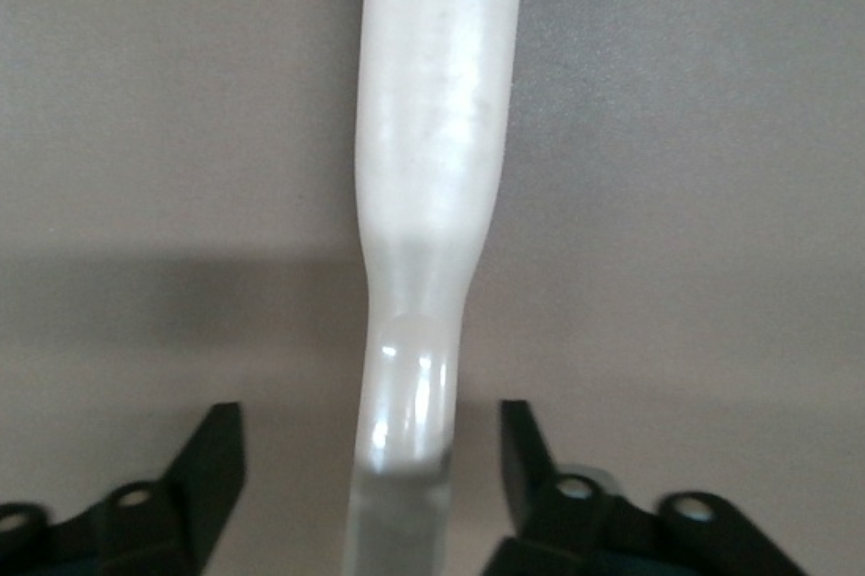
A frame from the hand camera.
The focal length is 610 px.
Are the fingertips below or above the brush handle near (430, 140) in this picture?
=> below
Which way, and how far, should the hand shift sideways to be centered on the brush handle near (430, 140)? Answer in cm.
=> right 1.6
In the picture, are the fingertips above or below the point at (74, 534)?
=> above
